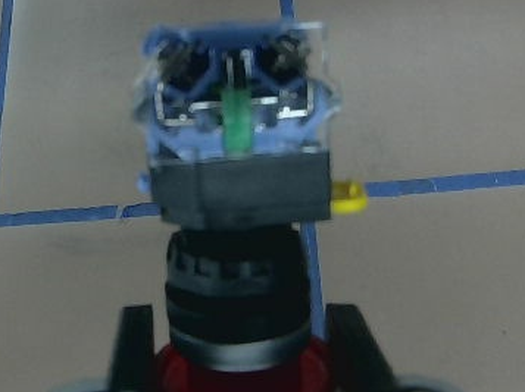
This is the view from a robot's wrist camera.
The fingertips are 0.29 m off the table.
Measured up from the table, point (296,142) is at 0.34 m.
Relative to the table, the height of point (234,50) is 0.34 m.
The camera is 0.46 m above the table.
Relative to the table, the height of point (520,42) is 0.00 m.
